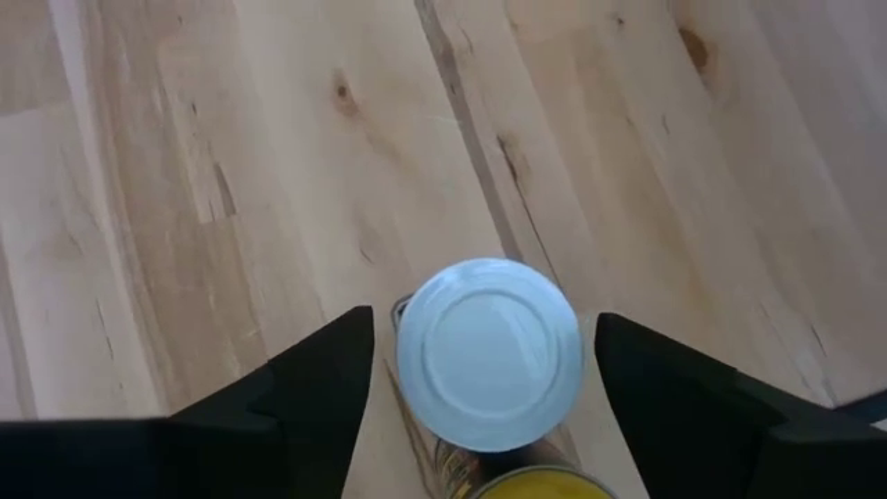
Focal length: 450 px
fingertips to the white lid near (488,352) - 0.006 metres.
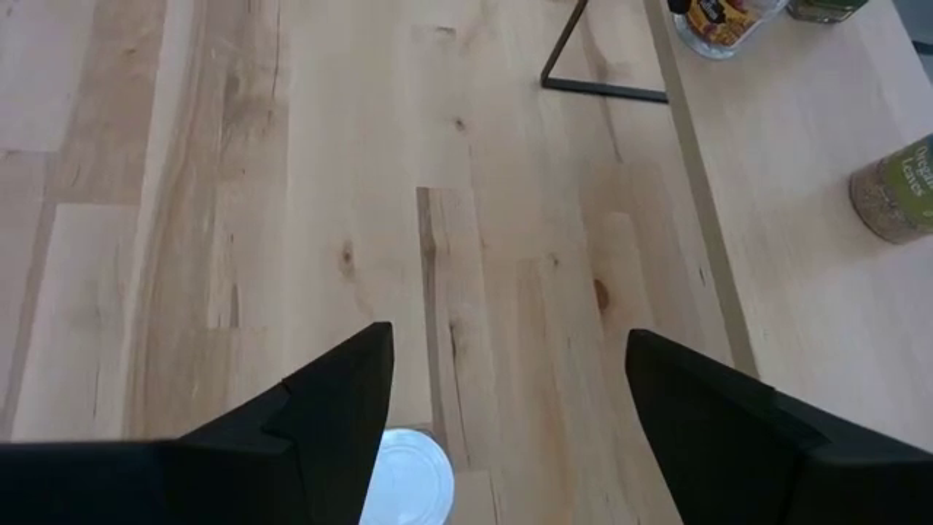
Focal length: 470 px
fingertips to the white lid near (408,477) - 0.106 metres.
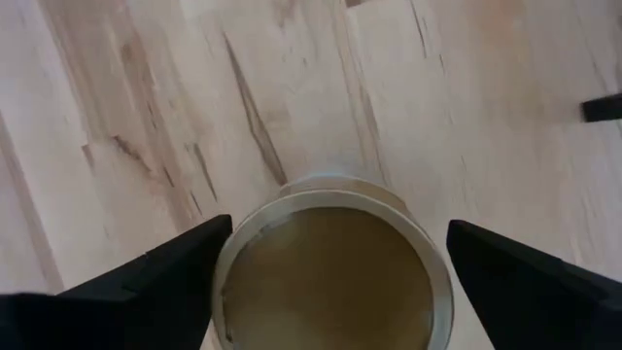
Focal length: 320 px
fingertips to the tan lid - 0.035 metres.
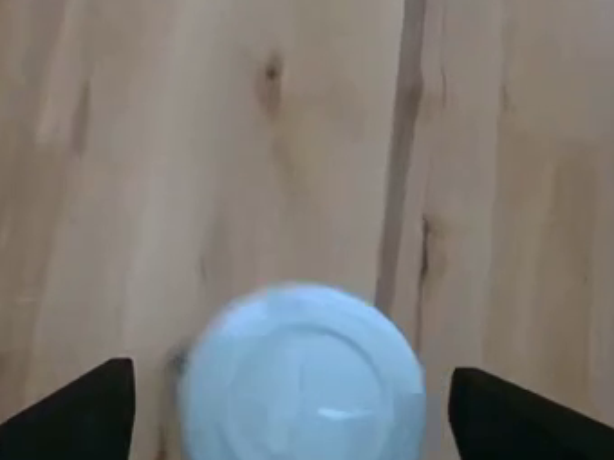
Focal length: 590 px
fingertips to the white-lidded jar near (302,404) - 0.007 metres.
